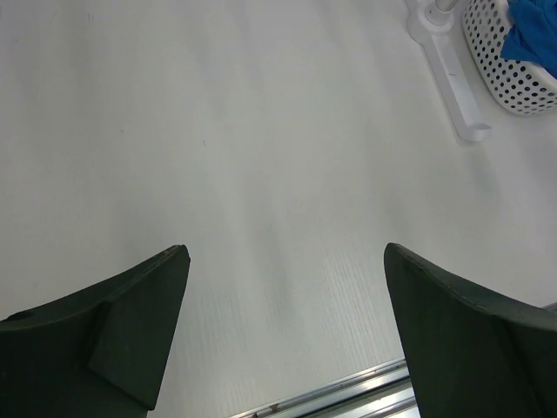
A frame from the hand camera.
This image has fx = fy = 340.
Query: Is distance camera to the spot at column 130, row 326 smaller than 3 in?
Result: no
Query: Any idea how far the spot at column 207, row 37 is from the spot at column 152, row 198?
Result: 8.3 in
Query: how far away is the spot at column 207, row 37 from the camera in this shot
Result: 16.1 in
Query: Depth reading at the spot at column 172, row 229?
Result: 13.6 in
